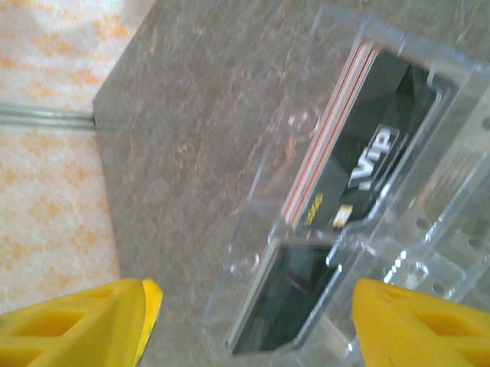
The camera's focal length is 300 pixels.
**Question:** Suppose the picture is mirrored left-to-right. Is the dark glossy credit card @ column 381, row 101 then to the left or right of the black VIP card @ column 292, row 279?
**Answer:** Left.

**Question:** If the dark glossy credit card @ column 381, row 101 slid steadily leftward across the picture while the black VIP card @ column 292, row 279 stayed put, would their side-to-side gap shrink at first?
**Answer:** Yes.

